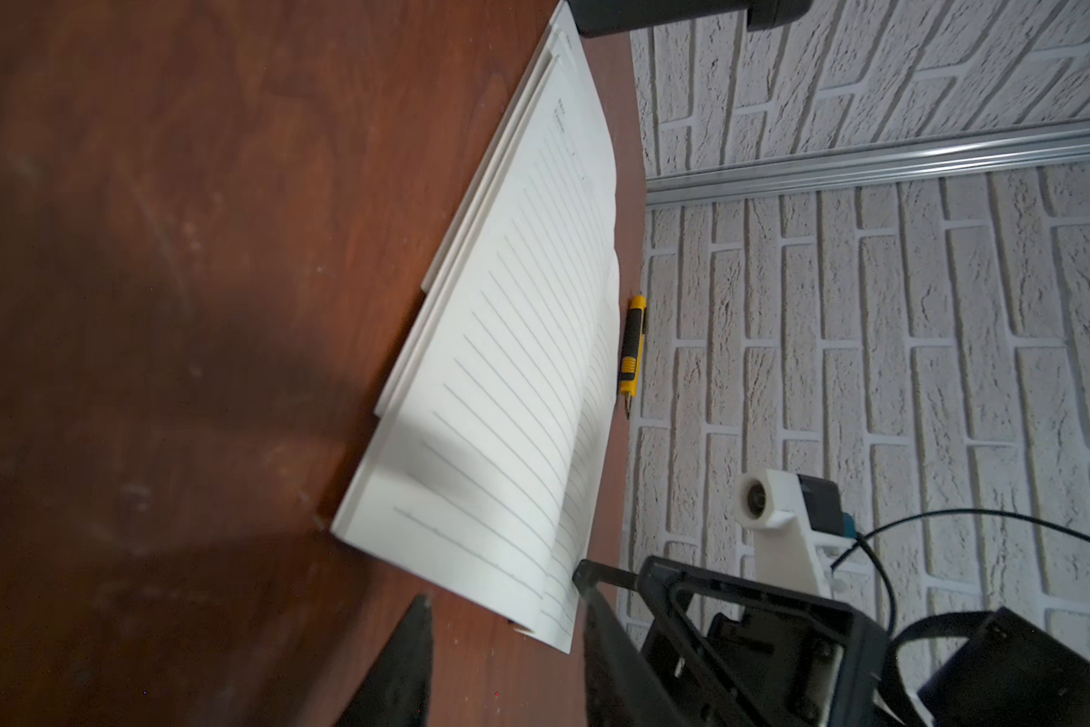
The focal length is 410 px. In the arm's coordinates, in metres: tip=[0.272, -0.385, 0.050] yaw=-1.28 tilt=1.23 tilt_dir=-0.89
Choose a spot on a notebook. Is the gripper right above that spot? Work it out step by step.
Notebook: at (469, 503)
Where the gripper would land: (405, 578)
Offset right in the picture ~ 0.028 m
Offset up in the picture ~ 0.008 m
Picture right, in the arm's axes = (cos(yaw), sin(yaw)) = (cos(-1.28), sin(-1.28)) = (0.287, -0.958)
Picture up, in the arm's axes = (-sin(yaw), cos(yaw)) = (0.958, 0.287)
Move = offset right * picture right + offset up * picture up = 0.028 * (0.287, -0.958) + 0.008 * (0.958, 0.287) = (0.016, -0.025) m
Goal = tip + move = (0.272, -0.385) + (0.016, -0.025) = (0.288, -0.410) m
Length of the move = sqrt(0.016**2 + (-0.025)**2) = 0.030 m
Lined up (within 0.02 m)? 0.030 >= 0.02, so no
